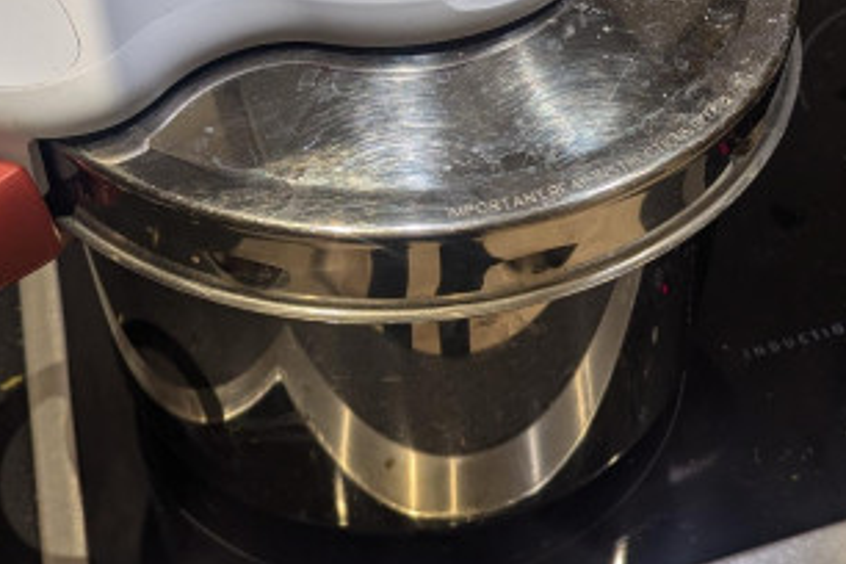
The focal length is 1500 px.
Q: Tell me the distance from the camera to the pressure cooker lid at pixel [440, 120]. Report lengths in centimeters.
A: Estimated at 40.8 centimeters.
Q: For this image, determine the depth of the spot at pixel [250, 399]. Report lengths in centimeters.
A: Roughly 44.3 centimeters.
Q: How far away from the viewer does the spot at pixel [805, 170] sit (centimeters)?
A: Close to 59.7 centimeters.
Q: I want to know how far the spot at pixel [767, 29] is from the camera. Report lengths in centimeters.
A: Close to 43.8 centimeters.
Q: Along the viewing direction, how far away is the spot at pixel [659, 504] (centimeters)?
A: The spot at pixel [659, 504] sits about 50.1 centimeters away.
